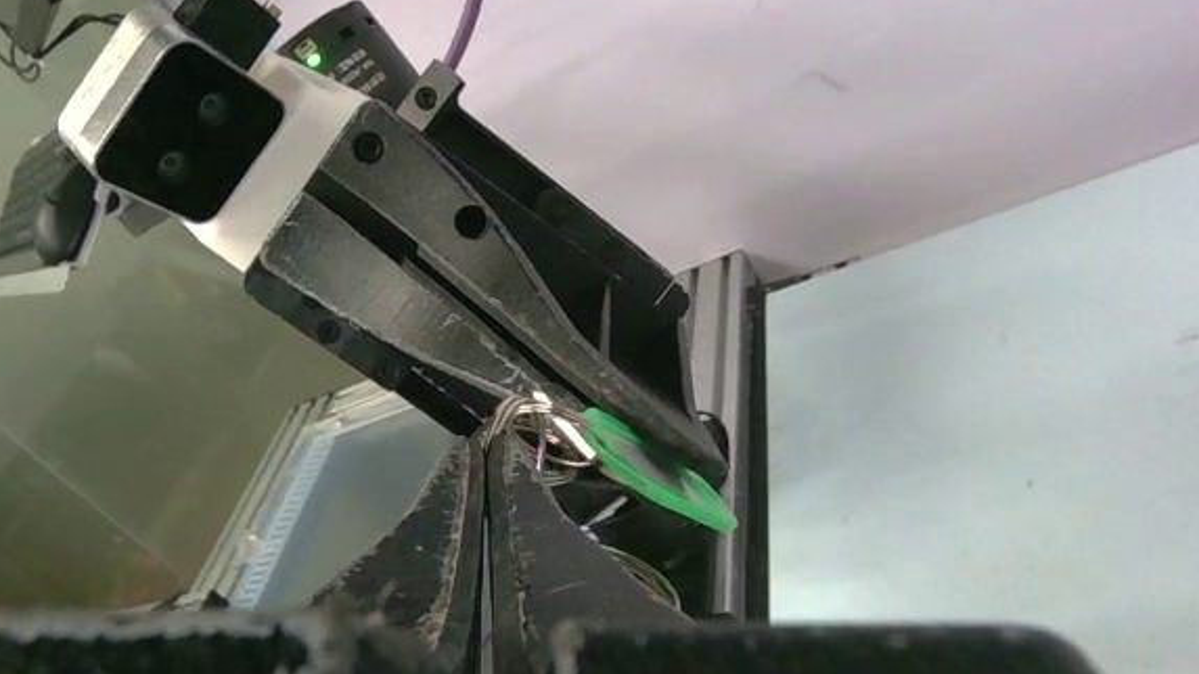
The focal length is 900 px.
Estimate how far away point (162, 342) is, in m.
1.486
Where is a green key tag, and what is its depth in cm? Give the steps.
Position in the image: (637, 463)
Edges: (582, 426), (731, 530)
Size in pixels = sqrt((731 - 582)^2 + (530 - 426)^2) = 182 px
Real size: about 3.5 cm
Distance from the camera = focal length * real size / size in pixels = 900 * 3.5 / 182 = 17.3 cm
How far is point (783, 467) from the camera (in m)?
0.581
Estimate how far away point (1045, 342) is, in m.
0.532
